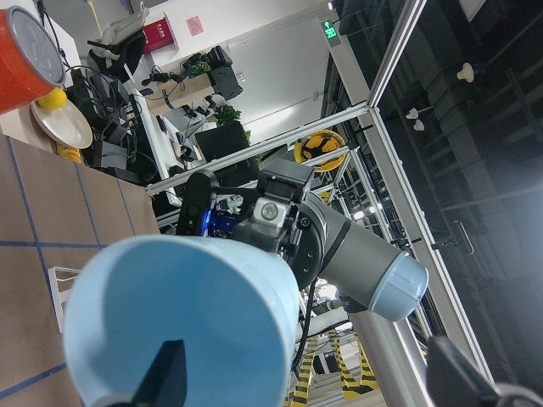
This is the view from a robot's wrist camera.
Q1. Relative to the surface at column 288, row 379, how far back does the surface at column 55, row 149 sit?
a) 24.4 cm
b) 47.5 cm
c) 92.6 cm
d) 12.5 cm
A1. c

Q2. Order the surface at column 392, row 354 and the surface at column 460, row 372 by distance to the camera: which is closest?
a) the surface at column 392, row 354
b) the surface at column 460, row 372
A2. b

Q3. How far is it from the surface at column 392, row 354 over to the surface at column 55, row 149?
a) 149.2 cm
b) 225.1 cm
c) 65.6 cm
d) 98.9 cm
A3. d

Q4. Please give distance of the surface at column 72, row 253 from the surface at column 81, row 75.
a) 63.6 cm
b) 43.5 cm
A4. a

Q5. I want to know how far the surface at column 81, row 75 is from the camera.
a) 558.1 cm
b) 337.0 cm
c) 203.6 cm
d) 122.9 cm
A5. d

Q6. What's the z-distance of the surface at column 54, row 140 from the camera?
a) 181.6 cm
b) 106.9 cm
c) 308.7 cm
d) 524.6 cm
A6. b

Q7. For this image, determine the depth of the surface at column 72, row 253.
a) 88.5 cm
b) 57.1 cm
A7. a

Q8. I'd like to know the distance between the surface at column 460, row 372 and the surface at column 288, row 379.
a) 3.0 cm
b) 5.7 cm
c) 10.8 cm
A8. b

